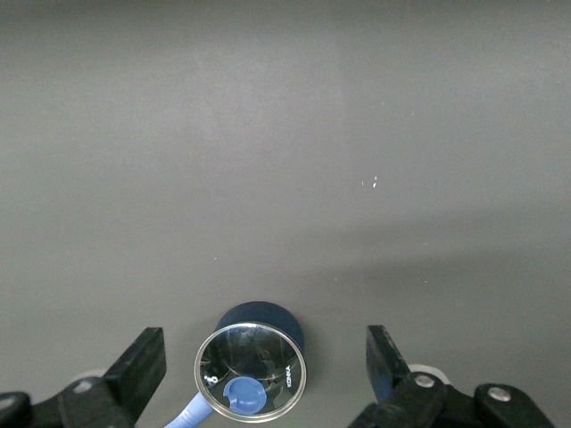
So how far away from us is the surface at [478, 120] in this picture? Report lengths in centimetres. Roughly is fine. 51 cm
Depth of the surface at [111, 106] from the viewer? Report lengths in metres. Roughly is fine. 0.53 m
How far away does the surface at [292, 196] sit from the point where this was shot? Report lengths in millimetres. 547 mm
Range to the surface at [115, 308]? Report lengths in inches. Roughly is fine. 24 in
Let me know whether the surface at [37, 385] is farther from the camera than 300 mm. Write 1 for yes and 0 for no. 1
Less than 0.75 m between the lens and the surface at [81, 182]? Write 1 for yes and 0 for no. 1
